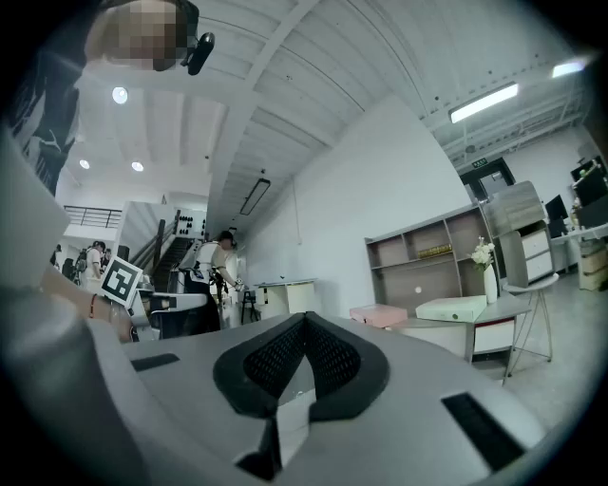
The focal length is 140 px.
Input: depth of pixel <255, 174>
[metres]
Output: 2.326 m.
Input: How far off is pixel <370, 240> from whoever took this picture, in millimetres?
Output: 1171 mm.
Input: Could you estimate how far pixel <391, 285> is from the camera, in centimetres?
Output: 106.5 cm.
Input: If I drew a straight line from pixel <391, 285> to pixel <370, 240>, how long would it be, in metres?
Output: 0.417 m.
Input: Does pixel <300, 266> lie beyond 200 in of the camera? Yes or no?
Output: No.
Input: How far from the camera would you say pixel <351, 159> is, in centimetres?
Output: 149.1 cm.
